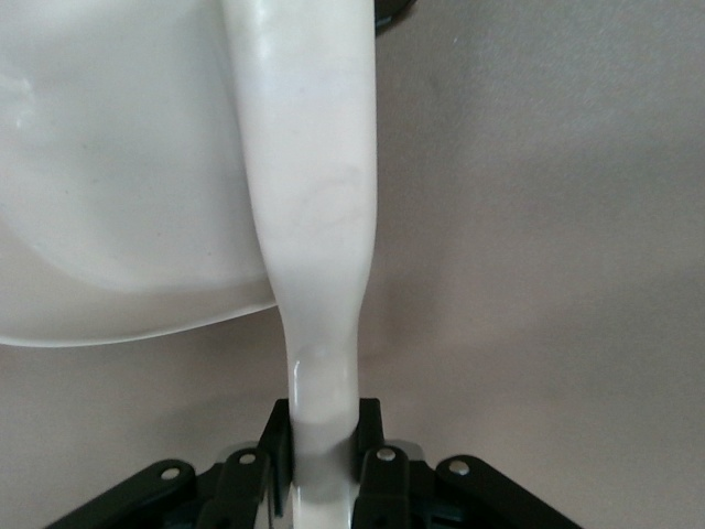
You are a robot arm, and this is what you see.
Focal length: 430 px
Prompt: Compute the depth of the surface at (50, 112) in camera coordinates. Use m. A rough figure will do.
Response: approximately 0.18m

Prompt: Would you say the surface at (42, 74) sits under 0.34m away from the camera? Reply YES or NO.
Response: YES

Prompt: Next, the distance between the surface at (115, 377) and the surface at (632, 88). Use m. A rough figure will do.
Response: approximately 0.27m

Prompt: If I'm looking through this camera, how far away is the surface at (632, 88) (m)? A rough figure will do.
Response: approximately 0.16m

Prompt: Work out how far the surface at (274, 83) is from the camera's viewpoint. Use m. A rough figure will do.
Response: approximately 0.12m

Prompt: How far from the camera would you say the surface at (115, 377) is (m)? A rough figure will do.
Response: approximately 0.22m

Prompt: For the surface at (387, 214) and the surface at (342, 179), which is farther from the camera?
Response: the surface at (387, 214)

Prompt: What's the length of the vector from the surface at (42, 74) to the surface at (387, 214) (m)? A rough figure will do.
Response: approximately 0.16m

